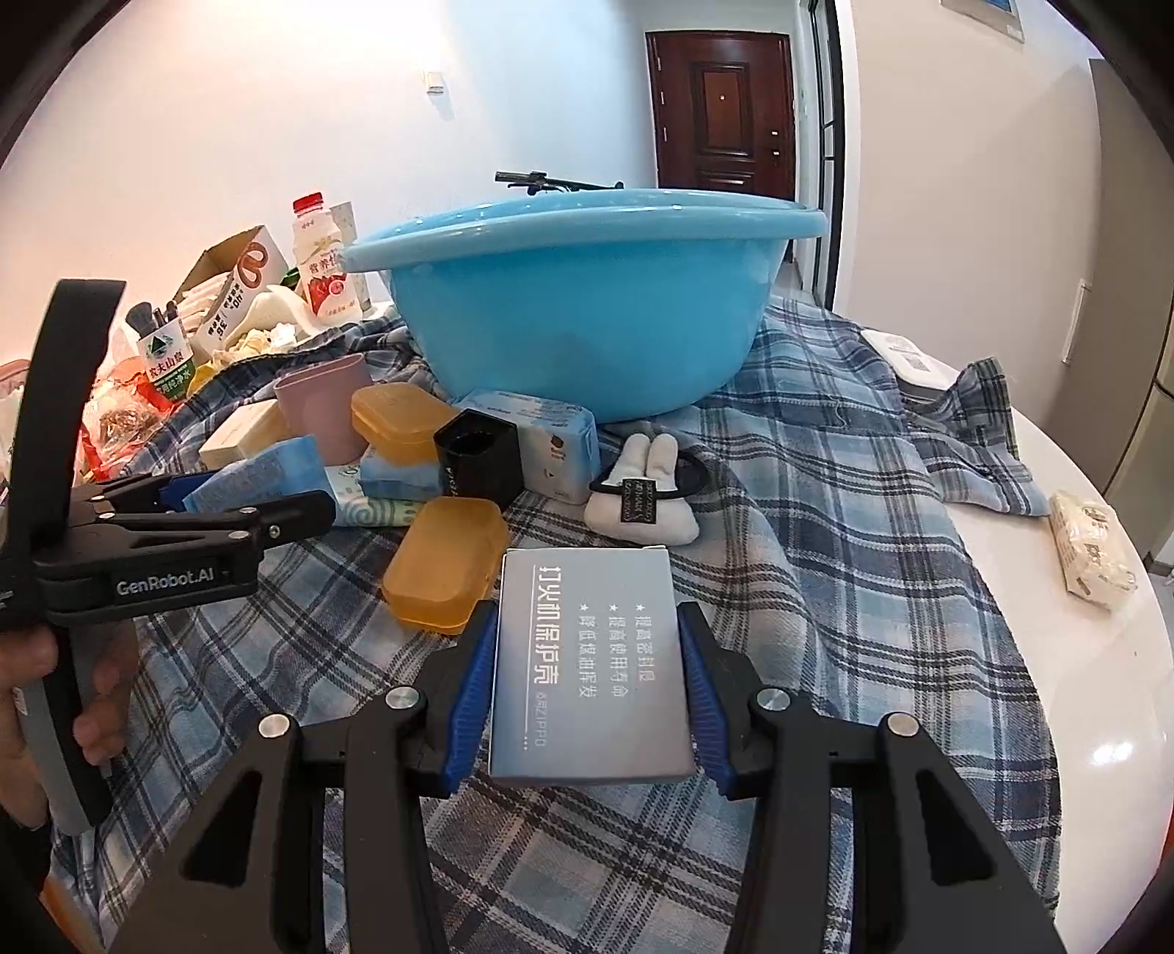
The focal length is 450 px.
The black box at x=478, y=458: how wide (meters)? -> 0.04 m
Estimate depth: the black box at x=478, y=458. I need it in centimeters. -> 18 cm
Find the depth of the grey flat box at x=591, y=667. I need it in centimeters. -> 10 cm
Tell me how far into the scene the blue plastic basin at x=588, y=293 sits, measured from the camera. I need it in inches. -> 7 in
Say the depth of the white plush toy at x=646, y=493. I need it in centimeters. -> 18 cm
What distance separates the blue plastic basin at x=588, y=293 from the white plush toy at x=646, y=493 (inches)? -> 3 in
